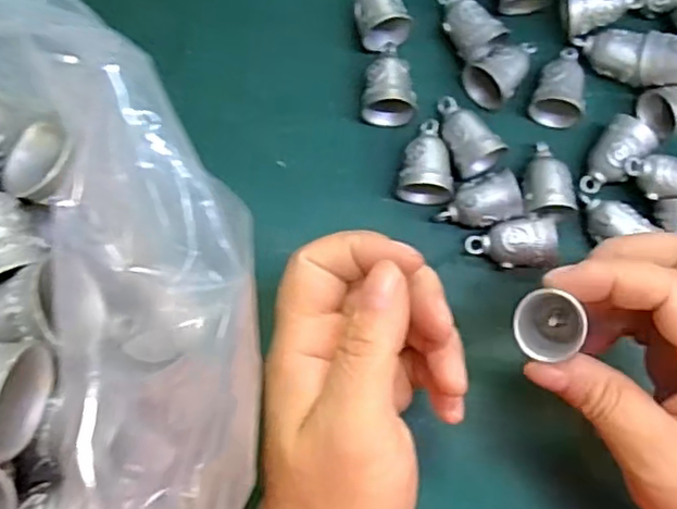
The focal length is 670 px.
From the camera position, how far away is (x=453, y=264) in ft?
1.014

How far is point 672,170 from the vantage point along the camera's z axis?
0.294 metres

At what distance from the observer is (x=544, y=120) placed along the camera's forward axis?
31.6 cm

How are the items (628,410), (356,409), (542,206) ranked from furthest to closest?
(542,206), (628,410), (356,409)

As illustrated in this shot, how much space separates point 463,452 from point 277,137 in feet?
0.544

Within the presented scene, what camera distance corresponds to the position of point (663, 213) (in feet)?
0.987

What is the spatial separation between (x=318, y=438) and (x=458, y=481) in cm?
11.9

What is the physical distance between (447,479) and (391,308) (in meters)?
0.120

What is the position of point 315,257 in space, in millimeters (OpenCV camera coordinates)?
(-7, 1, 231)

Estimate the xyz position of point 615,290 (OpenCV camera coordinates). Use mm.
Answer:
(94, 12, 222)

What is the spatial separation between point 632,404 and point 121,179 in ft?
0.591

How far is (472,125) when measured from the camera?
0.984ft

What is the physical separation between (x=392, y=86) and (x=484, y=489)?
0.607 feet

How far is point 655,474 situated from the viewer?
0.703 feet

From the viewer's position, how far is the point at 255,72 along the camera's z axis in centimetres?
31.3

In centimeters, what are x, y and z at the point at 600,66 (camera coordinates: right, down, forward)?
(12.6, -9.0, 31.5)

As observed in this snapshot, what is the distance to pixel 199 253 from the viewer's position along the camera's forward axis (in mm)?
142

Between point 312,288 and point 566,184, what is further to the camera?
point 566,184

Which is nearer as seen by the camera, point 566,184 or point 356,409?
point 356,409

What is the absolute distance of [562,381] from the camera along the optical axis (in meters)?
0.233

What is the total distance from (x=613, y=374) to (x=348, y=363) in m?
0.096

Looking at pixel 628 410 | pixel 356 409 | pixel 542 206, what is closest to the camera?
pixel 356 409

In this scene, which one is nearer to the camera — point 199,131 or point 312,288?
point 312,288
